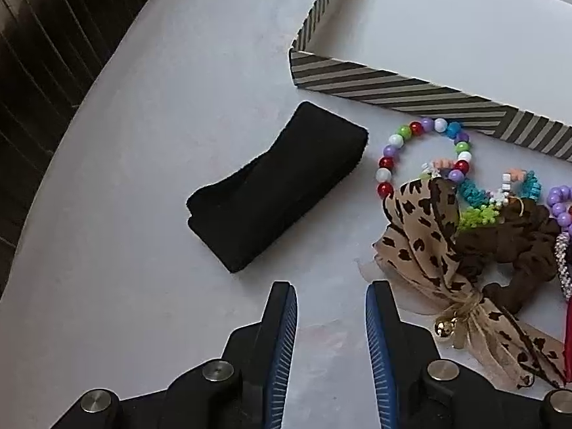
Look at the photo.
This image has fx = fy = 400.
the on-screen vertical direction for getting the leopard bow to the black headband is up
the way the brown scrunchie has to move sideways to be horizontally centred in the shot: left.
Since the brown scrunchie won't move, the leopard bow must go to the right in the image to meet it.
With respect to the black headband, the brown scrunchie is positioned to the right in the frame.
